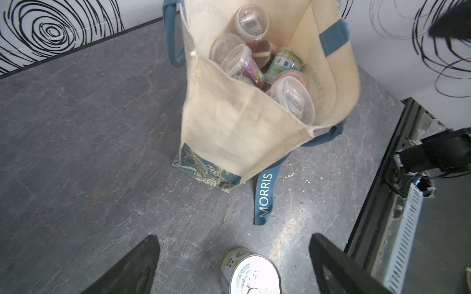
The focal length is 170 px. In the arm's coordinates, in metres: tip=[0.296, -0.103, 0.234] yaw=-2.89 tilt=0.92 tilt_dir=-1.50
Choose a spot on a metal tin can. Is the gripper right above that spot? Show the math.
Metal tin can: at (249, 273)
Going straight down, the gripper lands at: (205, 233)
Offset right in the picture: about 0.058 m
Offset up in the picture: about -0.045 m
Picture right, in the arm's axes = (cos(yaw), sin(yaw)) = (cos(-2.89), sin(-2.89)) = (-0.969, -0.249)
Picture up, in the arm's axes = (-sin(yaw), cos(yaw)) = (0.249, -0.969)
Move = offset right * picture right + offset up * picture up = 0.058 * (-0.969, -0.249) + (-0.045) * (0.249, -0.969) = (-0.067, 0.029) m
Goal = tip + move = (0.296, -0.103) + (-0.067, 0.029) = (0.229, -0.074) m
Length of the move = sqrt((-0.067)^2 + 0.029^2) = 0.073 m
Lined up (within 0.02 m)? 0.073 >= 0.02, so no
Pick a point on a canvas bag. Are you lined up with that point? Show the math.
Canvas bag: at (239, 131)
Going straight down, the gripper lands at: (205, 233)
Offset right in the picture: about 0.017 m
Offset up in the picture: about 0.099 m
Picture right, in the arm's axes = (cos(yaw), sin(yaw)) = (cos(-2.89), sin(-2.89)) = (-0.969, -0.249)
Picture up, in the arm's axes = (-sin(yaw), cos(yaw)) = (0.249, -0.969)
Move = offset right * picture right + offset up * picture up = 0.017 * (-0.969, -0.249) + 0.099 * (0.249, -0.969) = (0.008, -0.100) m
Goal = tip + move = (0.296, -0.103) + (0.008, -0.100) = (0.304, -0.203) m
Length of the move = sqrt(0.008^2 + (-0.100)^2) = 0.100 m
Lined up (within 0.02 m)? 0.100 >= 0.02, so no
